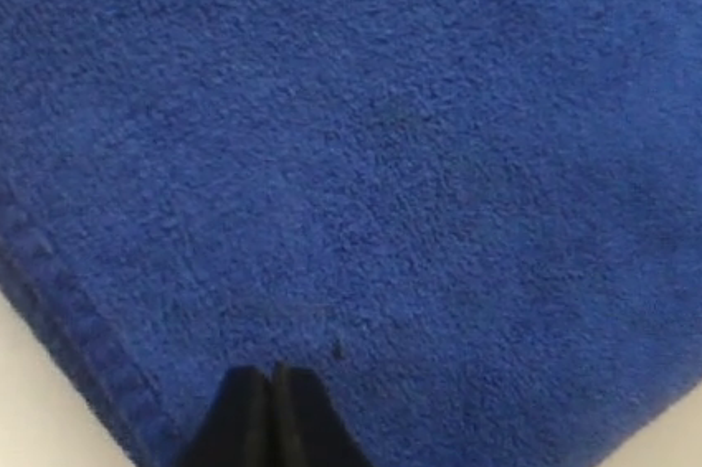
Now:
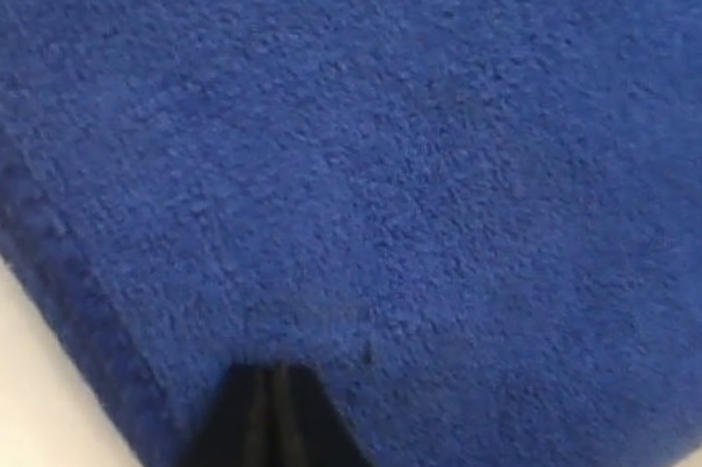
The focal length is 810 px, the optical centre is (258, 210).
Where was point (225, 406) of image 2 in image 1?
on the gripper
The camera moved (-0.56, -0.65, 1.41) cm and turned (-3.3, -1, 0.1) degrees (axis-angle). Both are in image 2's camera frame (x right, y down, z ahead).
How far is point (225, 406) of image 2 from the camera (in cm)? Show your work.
In image 1: it moves with the camera, so can't triangulate
Depth by eye ≈ 10.1 cm
